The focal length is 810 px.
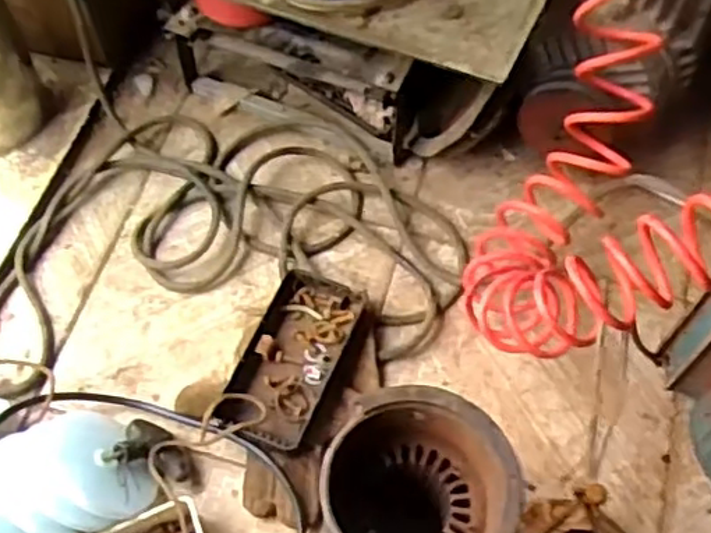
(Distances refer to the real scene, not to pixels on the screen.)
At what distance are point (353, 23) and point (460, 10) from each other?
0.10 m

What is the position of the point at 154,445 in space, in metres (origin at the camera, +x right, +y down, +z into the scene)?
(-0.188, 0.167, 0.740)

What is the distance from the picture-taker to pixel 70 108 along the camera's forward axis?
0.98m

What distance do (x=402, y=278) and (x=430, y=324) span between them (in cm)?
6.7

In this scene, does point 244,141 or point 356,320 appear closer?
point 356,320

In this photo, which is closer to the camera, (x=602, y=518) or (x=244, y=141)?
(x=602, y=518)

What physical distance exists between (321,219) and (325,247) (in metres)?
0.03

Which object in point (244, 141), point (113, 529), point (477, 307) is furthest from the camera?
point (244, 141)

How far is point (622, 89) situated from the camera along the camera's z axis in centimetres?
80.7

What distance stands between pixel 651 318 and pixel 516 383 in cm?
17.7

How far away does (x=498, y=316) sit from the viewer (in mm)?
753

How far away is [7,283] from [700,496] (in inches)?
28.58

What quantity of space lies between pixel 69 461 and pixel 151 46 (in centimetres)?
56.0

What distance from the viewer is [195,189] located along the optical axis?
912 millimetres

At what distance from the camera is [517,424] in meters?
0.80

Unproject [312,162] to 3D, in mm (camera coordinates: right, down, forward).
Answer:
(-50, -119, 953)

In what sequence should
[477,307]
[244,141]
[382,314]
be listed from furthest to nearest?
[244,141] → [382,314] → [477,307]

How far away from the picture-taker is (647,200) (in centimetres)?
91.0

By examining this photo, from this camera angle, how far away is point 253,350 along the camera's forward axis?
2.603ft

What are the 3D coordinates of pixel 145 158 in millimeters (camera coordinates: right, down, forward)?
(-243, -124, 944)

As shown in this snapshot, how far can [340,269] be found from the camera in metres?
0.88

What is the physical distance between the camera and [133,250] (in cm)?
87.6

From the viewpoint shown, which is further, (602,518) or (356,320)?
(356,320)
